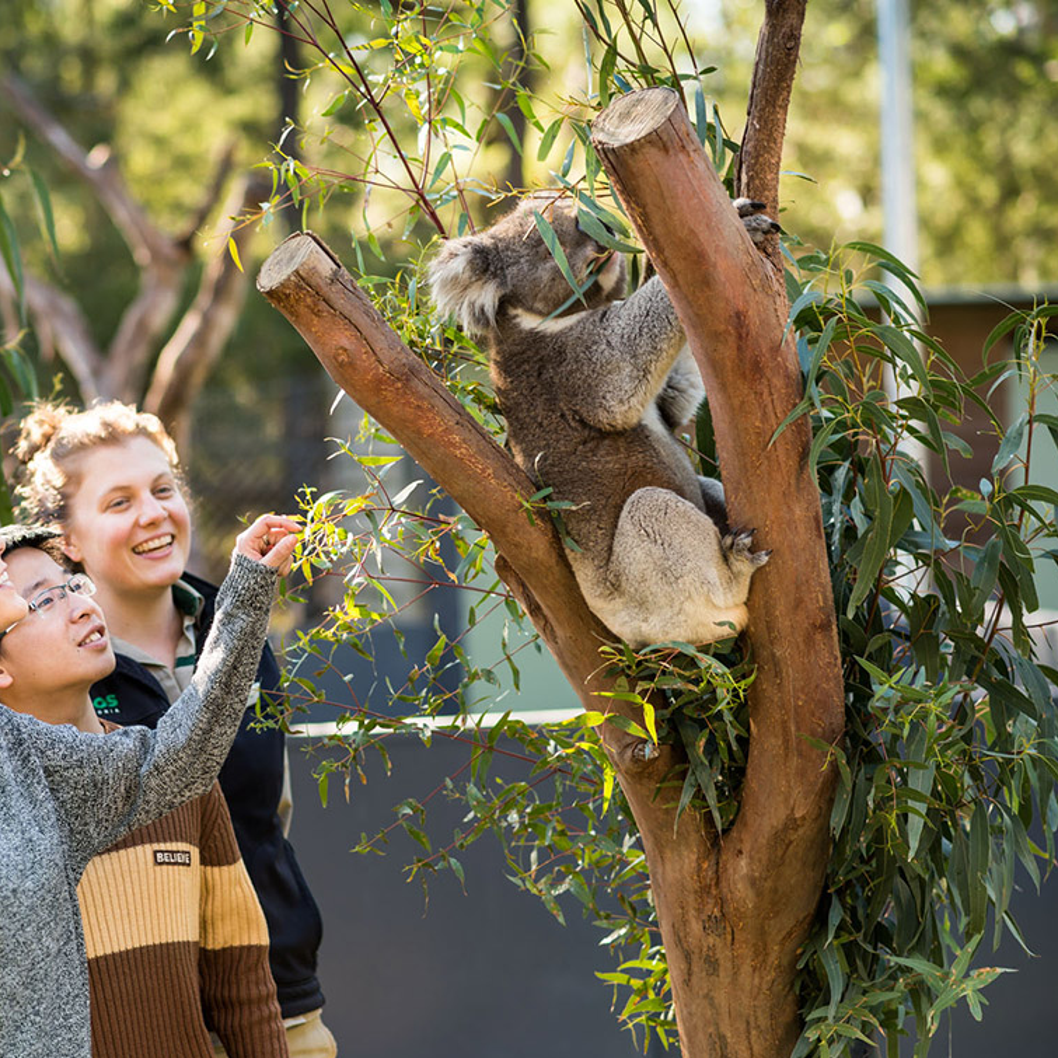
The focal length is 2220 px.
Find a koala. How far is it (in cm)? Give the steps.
Location: (606, 419)
Edges: (512, 213), (706, 641)
Size in pixels = sqrt((706 - 512)**2 + (641 - 213)**2) = 470 px
True size ~ 61.9 cm
Distance from the camera = focal length * true size / size in pixels = 2220 * 61.9 / 470 = 292.4 cm
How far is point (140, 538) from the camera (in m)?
3.070
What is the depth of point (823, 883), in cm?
267.8
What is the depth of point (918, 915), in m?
2.635
